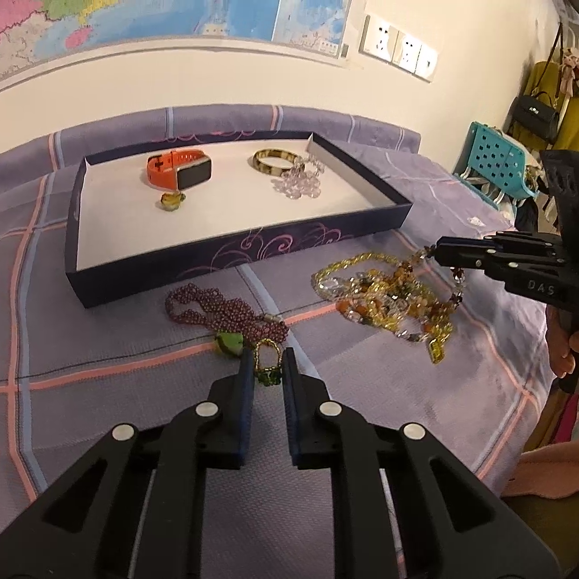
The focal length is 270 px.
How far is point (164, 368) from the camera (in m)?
0.133
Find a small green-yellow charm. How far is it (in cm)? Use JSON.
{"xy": [171, 201], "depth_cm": 21.2}
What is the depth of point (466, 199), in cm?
37.6
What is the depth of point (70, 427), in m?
0.099
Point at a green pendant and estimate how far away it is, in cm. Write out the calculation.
Location: (230, 342)
Opposite edges: (215, 343), (243, 345)
Apparent size = √((243 − 215)² + (345 − 343)²) = 28 px
Real size ≈ 1.5 cm
Depth = focal length × real size / apparent size = 270 × 1.5 / 28 = 14.5 cm
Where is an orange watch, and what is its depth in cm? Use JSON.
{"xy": [181, 169], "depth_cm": 22.2}
